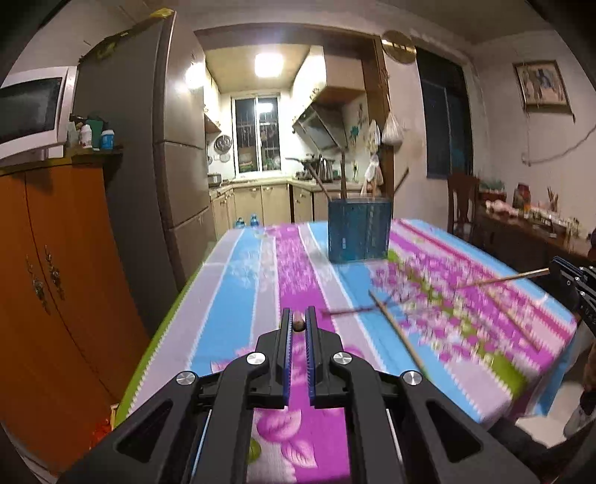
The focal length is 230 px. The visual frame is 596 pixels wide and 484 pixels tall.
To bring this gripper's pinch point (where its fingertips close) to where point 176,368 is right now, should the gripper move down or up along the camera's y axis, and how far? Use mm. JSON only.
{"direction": "down", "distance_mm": 112}

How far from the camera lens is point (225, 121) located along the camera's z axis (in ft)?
10.18

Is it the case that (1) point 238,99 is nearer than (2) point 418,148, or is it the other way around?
(2) point 418,148

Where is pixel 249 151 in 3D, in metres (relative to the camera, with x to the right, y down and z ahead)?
(-0.780, -1.681, 3.461)

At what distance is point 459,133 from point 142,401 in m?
2.76

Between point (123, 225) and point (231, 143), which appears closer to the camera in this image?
point (123, 225)

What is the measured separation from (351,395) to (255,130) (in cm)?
394.4

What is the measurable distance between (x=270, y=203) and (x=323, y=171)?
4.735 ft

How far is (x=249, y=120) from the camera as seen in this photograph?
3257mm

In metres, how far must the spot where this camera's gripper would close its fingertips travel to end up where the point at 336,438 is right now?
0.14

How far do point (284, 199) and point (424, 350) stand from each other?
10.315ft

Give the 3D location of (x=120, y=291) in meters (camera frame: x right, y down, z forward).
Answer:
(-0.721, 0.155, 0.727)

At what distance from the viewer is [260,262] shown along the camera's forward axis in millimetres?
538

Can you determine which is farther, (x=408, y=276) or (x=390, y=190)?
(x=390, y=190)

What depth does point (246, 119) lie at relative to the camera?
127.76 inches

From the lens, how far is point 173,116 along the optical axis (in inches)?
28.97

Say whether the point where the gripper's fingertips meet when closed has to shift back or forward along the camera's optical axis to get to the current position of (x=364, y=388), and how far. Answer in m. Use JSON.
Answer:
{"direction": "back", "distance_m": 0.068}

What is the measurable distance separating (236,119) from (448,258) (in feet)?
12.31

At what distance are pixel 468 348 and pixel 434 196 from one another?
1.90 meters

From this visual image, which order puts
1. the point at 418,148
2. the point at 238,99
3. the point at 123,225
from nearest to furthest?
the point at 123,225, the point at 418,148, the point at 238,99

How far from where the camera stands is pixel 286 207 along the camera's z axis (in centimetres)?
328.4

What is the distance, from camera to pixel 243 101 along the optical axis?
309.7 cm

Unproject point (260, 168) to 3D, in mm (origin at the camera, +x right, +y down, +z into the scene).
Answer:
(-610, -1402, 3573)

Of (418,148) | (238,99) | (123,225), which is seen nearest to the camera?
(123,225)

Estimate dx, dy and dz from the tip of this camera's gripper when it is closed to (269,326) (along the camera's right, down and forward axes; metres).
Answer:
(-0.040, 0.072, 0.192)

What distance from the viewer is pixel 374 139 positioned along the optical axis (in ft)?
5.13

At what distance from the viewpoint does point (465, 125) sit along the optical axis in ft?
5.44
